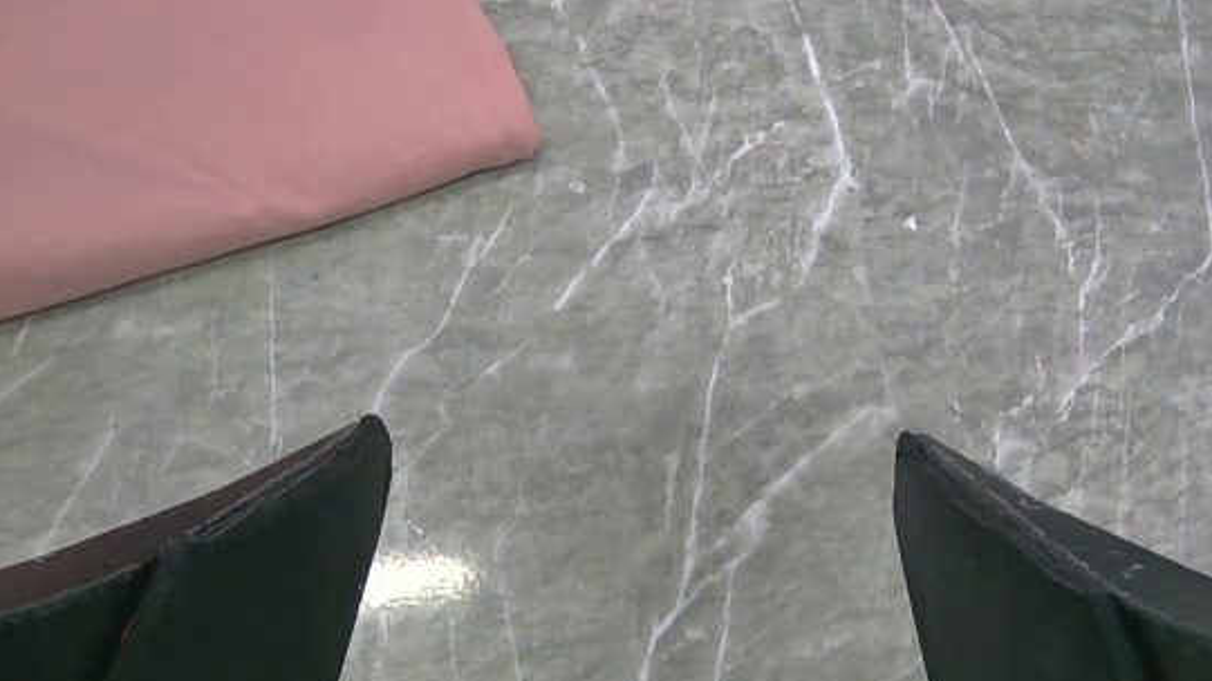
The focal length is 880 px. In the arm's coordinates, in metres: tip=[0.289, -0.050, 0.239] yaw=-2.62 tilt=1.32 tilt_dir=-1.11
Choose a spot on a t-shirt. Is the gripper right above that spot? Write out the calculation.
T-shirt: pixel (182, 48)
Spot straight below the gripper: (529, 619)
Error right in the image ~ -0.176 m
Error up in the image ~ 0.235 m
Image right, in the arm's axes = (cos(yaw), sin(yaw)) = (cos(-2.62), sin(-2.62)) = (-0.867, -0.498)
Image up, in the arm's axes = (-sin(yaw), cos(yaw)) = (0.498, -0.867)
Move = error right * image right + error up * image up = -0.176 * (-0.867, -0.498) + 0.235 * (0.498, -0.867) = (0.270, -0.116) m
Target = tip + move = (0.289, -0.050) + (0.270, -0.116) = (0.559, -0.166) m
Length of the move = sqrt(0.270**2 + (-0.116)**2) = 0.294 m
Lined up (within 0.02 m)? 0.294 >= 0.02, so no
